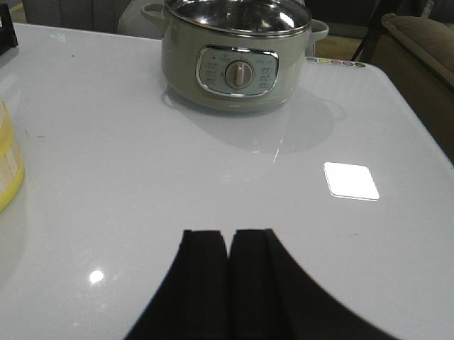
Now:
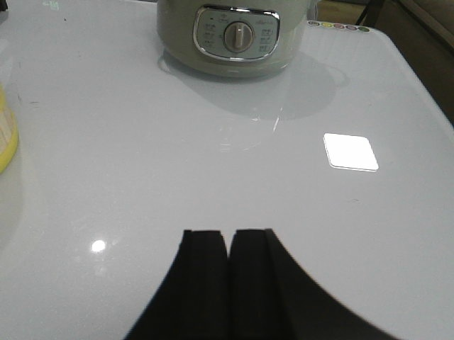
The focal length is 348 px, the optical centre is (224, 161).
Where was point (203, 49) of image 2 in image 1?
[205, 85]
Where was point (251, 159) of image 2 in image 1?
[252, 192]
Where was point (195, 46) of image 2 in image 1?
[198, 83]
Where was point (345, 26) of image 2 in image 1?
[342, 62]
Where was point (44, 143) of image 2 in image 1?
[49, 176]
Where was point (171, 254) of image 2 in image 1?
hidden
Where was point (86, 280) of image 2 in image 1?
[87, 316]
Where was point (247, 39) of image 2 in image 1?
[247, 76]
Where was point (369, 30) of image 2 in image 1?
[365, 65]
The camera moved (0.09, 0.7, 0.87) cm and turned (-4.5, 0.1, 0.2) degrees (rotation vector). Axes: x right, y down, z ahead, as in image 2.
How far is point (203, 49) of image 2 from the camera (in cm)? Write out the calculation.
In image 1: (205, 85)
Lens distortion: small
Without the rotation = (205, 85) rotated by (4.5, -0.1, -0.2) degrees = (204, 56)
Shift in y = 56 - 49 = 7 px, too small to triangulate
Estimated depth ≈ 50.6 cm
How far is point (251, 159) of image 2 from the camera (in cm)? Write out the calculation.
In image 1: (252, 192)
Lens distortion: small
Without the rotation = (252, 192) rotated by (4.5, -0.1, -0.2) degrees = (251, 164)
Shift in y = 164 - 159 = 5 px, too small to triangulate
Estimated depth ≈ 43.9 cm
